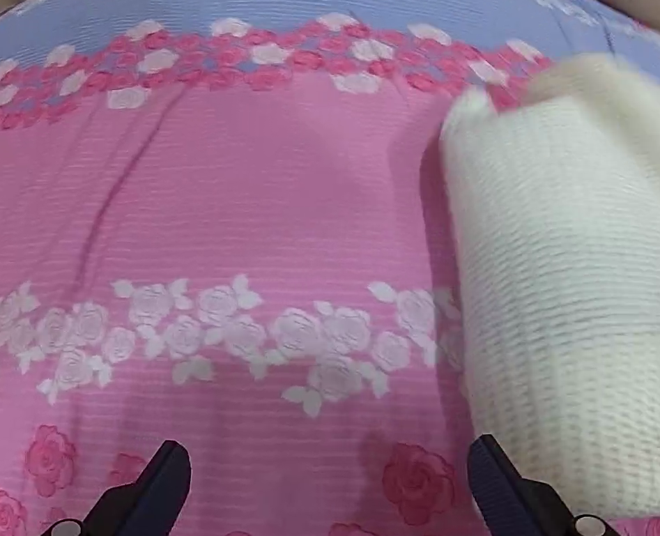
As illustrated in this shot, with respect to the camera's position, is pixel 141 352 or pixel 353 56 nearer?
pixel 141 352

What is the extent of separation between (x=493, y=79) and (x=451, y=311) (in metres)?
0.236

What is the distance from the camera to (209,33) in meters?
0.356

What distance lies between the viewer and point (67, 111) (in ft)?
0.985

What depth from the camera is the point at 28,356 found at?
195mm

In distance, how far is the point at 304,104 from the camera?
0.302 metres

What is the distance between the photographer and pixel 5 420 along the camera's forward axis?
17.5 centimetres

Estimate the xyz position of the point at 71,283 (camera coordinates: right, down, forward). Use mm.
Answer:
(-150, 5, 218)

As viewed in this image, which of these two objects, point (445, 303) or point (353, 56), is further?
point (353, 56)

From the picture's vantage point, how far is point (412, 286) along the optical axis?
8.98 inches

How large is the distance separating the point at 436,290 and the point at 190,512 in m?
0.168

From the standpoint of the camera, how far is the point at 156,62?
0.331 m

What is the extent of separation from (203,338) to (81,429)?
81 millimetres

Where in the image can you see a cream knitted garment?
[592,290]

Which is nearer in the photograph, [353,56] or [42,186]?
[42,186]

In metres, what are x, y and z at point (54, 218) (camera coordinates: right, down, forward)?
(-0.182, -0.039, 0.242)

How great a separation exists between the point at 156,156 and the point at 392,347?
199 mm

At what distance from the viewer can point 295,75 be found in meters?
0.321
